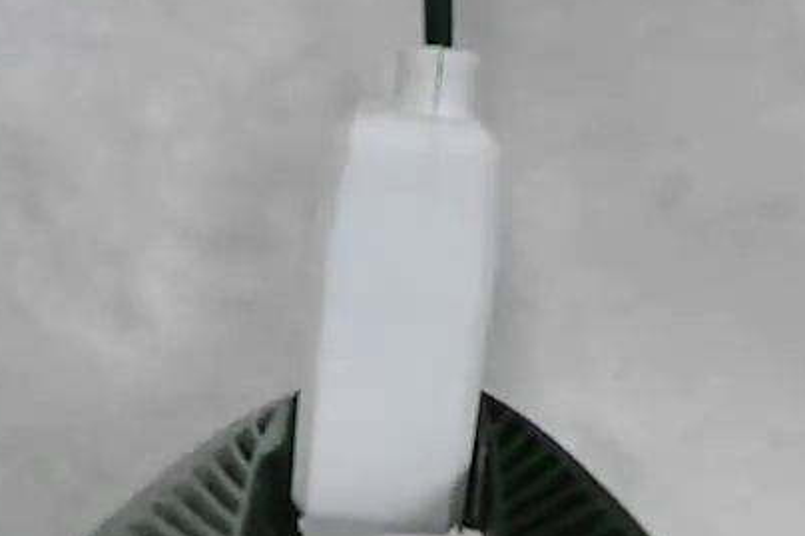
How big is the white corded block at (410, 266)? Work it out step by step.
Physical size ≈ 5.8 cm
Edge pixels: (372, 527), (442, 48)
Apparent size = sqrt((442 - 372)^2 + (527 - 48)^2) = 484 px
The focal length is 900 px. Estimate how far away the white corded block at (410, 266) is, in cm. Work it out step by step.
Distance from the camera = focal length * physical size / apparent size = 900 * 5.8 / 484 = 10.8 cm
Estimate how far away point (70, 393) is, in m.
0.151
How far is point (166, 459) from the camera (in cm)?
15.5
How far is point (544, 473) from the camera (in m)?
0.105
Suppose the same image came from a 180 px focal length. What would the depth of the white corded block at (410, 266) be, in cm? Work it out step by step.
Distance from the camera = focal length * physical size / apparent size = 180 * 5.8 / 484 = 2.2 cm
